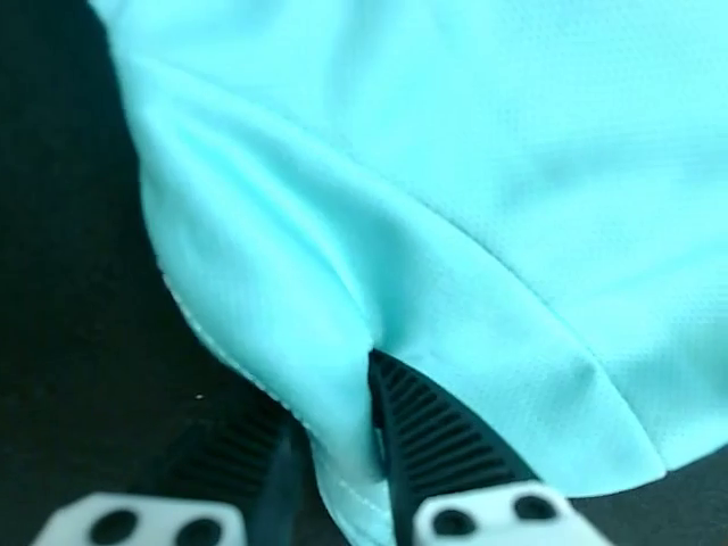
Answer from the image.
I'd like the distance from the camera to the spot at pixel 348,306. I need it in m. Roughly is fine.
0.12m.
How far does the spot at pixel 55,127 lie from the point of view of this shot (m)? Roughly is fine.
0.11m.
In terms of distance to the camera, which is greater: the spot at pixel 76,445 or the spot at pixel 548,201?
The spot at pixel 76,445.
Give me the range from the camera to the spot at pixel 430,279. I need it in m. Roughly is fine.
0.12m.
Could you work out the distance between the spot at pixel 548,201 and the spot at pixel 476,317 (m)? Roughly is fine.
0.03m.
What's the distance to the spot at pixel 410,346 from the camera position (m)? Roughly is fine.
0.13m.
